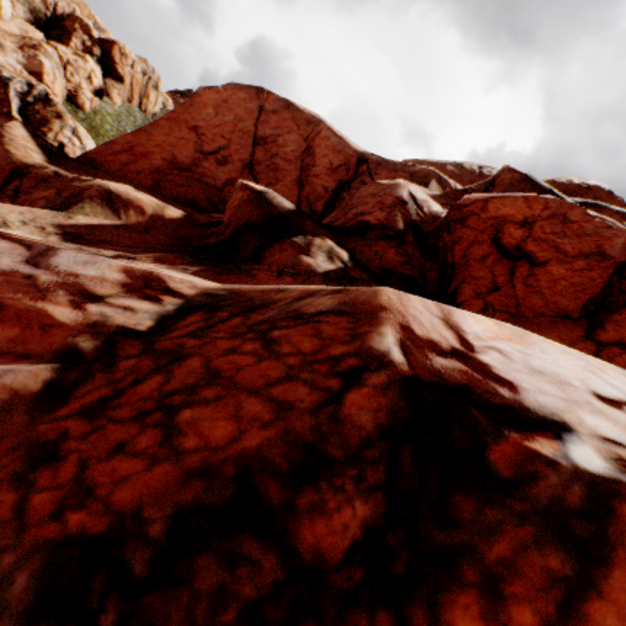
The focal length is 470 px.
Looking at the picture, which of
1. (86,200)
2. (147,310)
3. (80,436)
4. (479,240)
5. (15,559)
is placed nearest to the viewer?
(15,559)

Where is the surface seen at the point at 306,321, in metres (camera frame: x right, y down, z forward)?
(-0.06, 0.07, 5.18)

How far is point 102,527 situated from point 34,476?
0.96 m

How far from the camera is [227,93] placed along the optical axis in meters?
29.2

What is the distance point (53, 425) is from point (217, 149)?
2593 cm

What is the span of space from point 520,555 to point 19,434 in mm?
4380

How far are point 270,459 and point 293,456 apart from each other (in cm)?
18

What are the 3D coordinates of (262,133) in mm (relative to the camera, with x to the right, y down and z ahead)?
(-3022, -11107, 28059)

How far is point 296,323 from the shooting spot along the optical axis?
5.16 metres

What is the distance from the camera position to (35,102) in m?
27.7

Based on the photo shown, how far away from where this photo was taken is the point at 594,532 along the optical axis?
11.3 feet

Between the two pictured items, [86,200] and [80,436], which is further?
[86,200]

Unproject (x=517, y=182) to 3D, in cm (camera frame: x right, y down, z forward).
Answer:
(1124, -718, 2423)

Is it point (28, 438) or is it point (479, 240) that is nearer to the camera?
point (28, 438)

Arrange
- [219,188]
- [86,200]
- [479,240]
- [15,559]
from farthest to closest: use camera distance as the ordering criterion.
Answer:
[219,188], [86,200], [479,240], [15,559]

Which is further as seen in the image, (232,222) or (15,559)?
(232,222)

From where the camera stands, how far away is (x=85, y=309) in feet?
19.1

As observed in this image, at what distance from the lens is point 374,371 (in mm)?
4203

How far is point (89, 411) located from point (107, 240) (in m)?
11.5

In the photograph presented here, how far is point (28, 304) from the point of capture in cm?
559

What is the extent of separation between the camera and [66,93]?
4470cm

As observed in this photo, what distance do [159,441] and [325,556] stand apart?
1.61 m

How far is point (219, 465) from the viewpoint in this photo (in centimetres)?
374
